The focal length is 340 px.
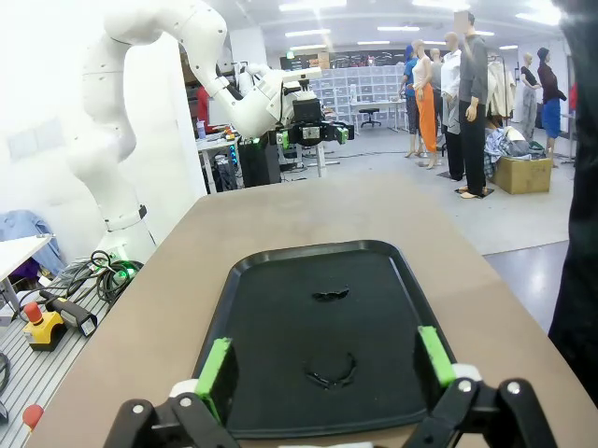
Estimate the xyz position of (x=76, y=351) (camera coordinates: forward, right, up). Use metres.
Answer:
(0.540, -0.454, -0.236)

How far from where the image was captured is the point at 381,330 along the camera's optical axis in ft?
1.186

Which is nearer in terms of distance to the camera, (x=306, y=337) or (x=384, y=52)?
(x=306, y=337)

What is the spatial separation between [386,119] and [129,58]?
5.046 m

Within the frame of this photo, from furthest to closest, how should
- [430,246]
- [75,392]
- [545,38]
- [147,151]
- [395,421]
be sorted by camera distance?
[545,38] > [147,151] > [430,246] > [75,392] > [395,421]

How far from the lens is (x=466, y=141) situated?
287.9 centimetres

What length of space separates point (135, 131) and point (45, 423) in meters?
1.719

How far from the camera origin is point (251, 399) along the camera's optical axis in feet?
0.980

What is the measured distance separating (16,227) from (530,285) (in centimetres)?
337.1

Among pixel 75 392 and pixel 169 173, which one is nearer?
pixel 75 392

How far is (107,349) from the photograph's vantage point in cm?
38.4

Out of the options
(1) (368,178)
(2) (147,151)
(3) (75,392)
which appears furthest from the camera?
(2) (147,151)

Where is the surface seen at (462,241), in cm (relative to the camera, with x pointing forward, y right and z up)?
(52.2, 27.6, -1.1)

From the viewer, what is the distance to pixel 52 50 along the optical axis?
1.412m

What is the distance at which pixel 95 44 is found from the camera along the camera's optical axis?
22.18 inches

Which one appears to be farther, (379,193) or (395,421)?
(379,193)

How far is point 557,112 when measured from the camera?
3.598 metres

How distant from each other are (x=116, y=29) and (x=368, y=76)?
5.644m

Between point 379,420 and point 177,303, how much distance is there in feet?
1.107

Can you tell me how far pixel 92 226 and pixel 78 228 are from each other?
12.0 cm

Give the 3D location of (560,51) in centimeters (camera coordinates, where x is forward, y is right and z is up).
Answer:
(421.9, 492.6, 347.8)

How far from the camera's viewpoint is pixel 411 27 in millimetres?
5070

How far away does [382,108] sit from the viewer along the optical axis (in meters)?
5.591
